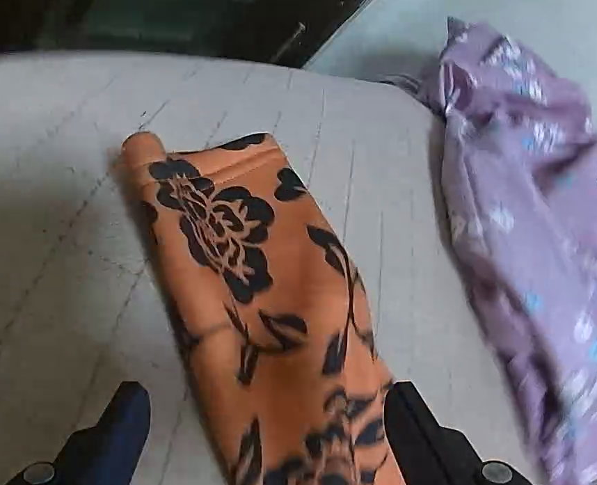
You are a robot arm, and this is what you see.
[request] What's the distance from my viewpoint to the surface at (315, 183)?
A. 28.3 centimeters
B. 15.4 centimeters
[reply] A
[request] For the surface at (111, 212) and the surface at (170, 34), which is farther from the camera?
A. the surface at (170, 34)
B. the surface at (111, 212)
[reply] A
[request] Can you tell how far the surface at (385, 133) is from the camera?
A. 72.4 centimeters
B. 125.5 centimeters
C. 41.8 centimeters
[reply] C
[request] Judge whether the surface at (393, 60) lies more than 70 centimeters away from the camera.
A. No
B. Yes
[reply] B
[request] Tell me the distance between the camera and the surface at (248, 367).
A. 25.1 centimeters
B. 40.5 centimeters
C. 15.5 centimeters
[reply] C
